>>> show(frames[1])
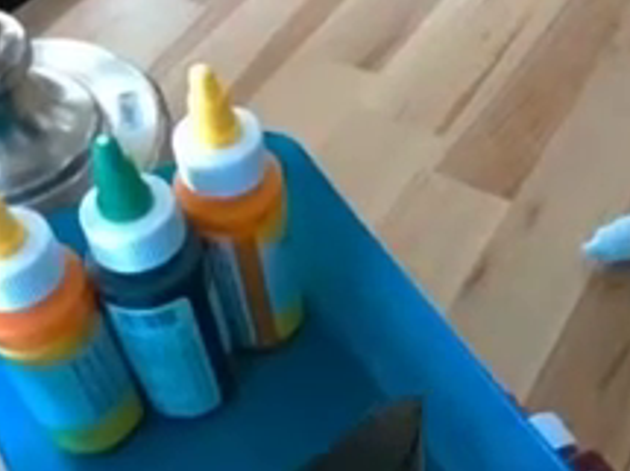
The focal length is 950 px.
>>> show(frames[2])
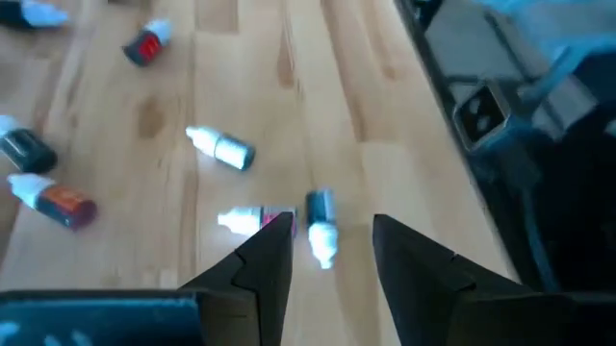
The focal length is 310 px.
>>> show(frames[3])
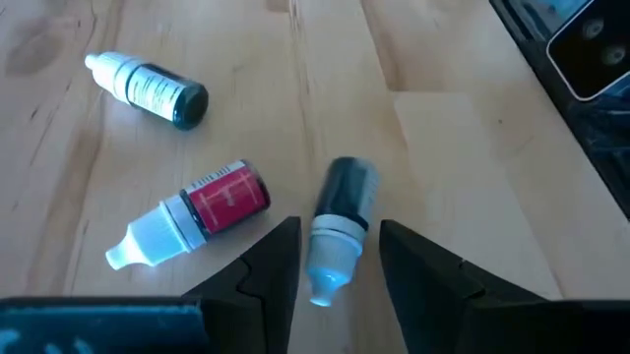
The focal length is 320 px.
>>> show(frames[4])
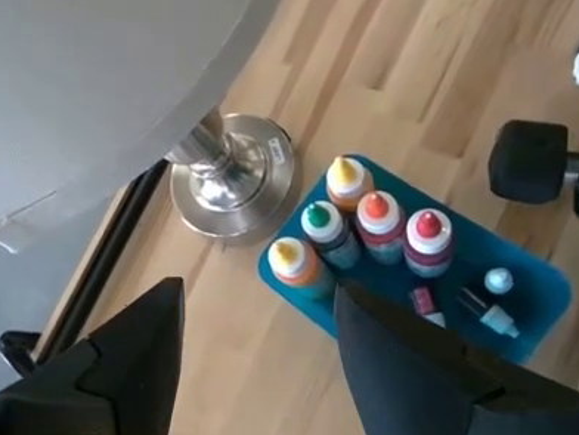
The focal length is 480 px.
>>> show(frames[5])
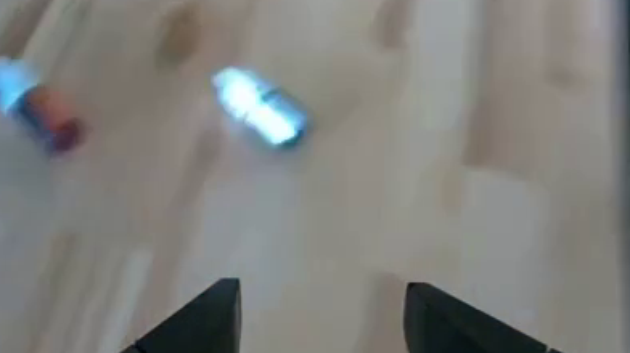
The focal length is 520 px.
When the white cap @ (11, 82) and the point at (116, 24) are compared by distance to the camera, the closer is the white cap @ (11, 82).
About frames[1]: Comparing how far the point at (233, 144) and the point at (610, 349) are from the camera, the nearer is the point at (233, 144).
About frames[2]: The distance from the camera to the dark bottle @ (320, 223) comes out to 19.5 cm.
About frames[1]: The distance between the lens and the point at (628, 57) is 45.9 cm.
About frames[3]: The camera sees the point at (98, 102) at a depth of 12.9 cm.
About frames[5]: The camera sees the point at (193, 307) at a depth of 8.6 cm.
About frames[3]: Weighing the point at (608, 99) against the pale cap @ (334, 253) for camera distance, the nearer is the pale cap @ (334, 253).
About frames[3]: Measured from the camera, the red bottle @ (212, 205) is 9.6 cm away.
